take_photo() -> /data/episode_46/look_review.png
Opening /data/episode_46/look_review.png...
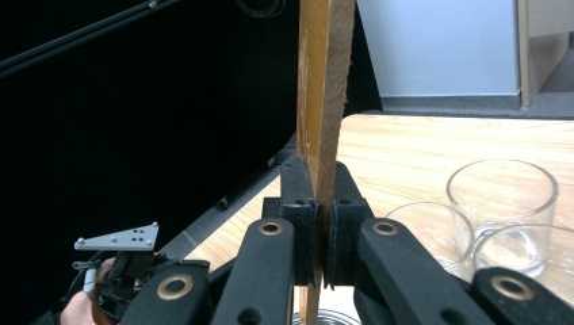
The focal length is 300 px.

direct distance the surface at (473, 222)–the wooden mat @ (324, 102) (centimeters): 22
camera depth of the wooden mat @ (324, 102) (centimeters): 6
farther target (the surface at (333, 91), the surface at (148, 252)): surface at (148, 252)
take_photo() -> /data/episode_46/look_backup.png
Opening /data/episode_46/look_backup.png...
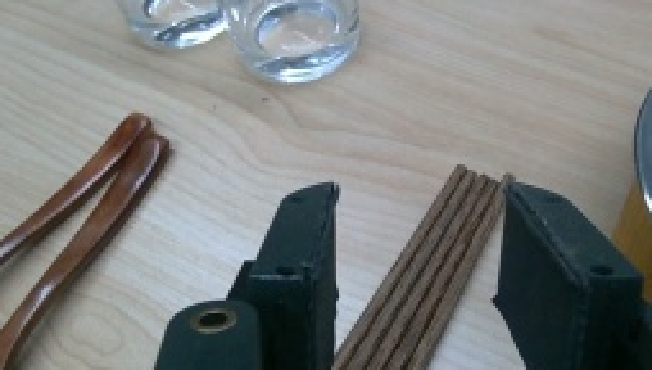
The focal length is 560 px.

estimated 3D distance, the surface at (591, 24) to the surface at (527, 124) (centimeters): 8
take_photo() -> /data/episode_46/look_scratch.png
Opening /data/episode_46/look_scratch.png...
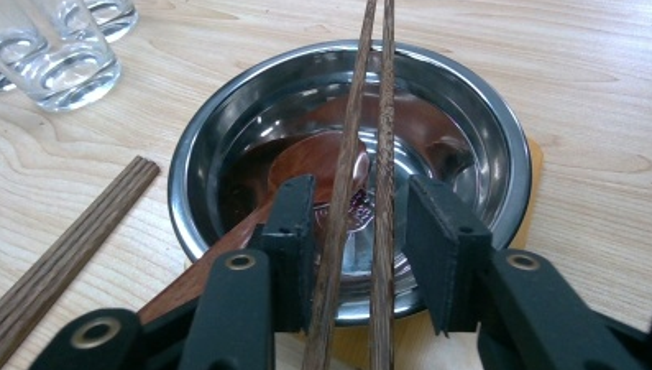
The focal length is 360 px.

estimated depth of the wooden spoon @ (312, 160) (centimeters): 17
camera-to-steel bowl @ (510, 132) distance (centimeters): 13
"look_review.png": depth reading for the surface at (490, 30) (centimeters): 125
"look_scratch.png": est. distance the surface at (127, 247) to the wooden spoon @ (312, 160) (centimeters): 10
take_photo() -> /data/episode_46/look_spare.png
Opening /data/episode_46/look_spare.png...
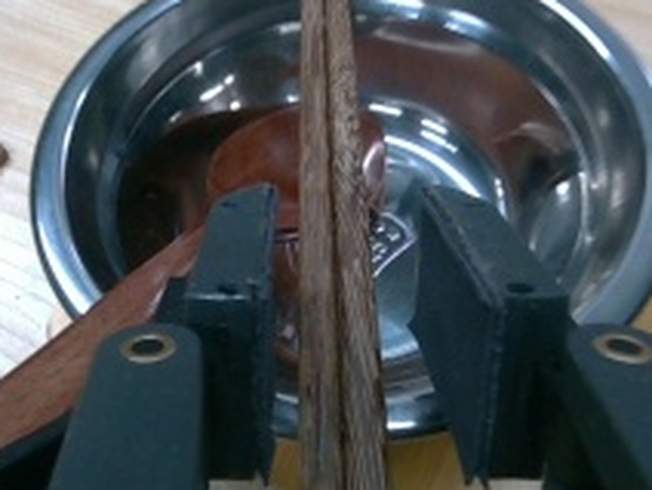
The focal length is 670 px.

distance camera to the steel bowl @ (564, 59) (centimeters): 16
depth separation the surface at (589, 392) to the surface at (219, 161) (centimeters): 10
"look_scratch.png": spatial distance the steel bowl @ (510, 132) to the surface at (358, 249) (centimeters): 8
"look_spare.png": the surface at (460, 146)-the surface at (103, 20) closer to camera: surface at (460, 146)
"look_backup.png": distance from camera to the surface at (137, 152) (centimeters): 26
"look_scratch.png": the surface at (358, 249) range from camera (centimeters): 16
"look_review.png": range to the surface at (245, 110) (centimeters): 147
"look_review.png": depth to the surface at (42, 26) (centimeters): 92
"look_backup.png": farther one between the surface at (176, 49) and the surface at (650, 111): surface at (176, 49)
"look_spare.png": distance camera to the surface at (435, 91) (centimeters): 18
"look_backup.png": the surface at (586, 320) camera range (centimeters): 7
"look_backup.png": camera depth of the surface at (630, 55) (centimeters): 25
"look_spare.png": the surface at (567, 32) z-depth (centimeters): 16
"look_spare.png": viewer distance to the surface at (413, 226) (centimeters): 18
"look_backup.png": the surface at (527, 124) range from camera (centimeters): 24
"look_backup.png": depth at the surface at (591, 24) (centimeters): 27
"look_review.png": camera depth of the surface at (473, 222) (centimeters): 22
